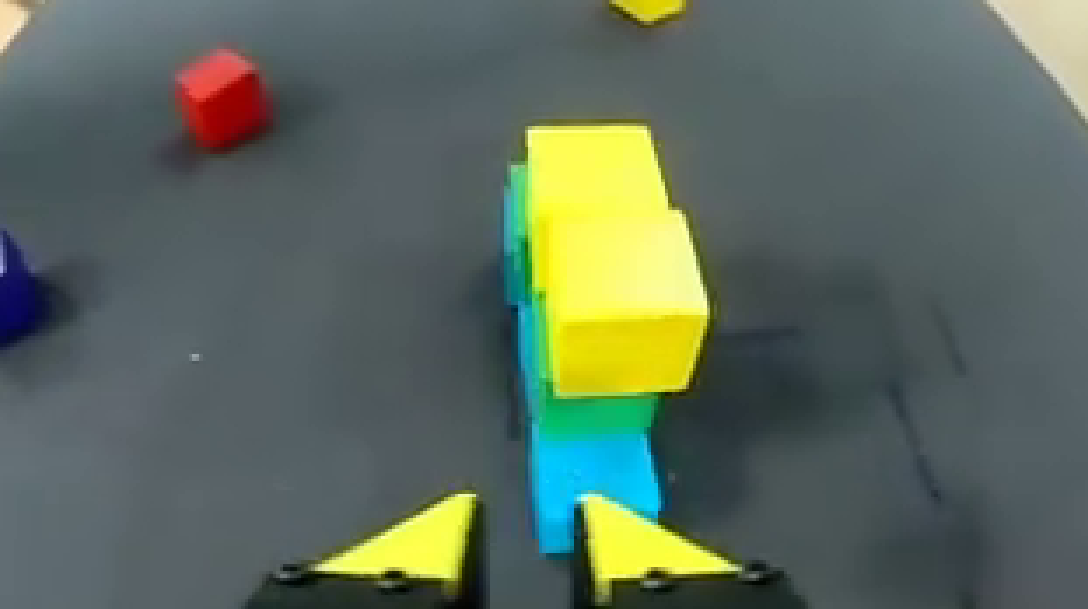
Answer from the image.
Q1. Trading the positions of the blue cube located at column 575, row 467 and the red cube located at column 225, row 99, which of them, the blue cube located at column 575, row 467 or the red cube located at column 225, row 99, moves to the left?
1. the red cube
2. the blue cube
A1. 2

Q2. In which direction, leftward or rightward from the camera, would a sideways sweep of the red cube located at column 225, row 99 bring it into contact with the yellow cube located at column 627, row 309?
1. leftward
2. rightward
A2. 2

Q3. In a depth map from this camera where larger values mean farther, would the red cube located at column 225, row 99 have a larger value than the blue cube located at column 575, row 467?
1. no
2. yes
A3. 2

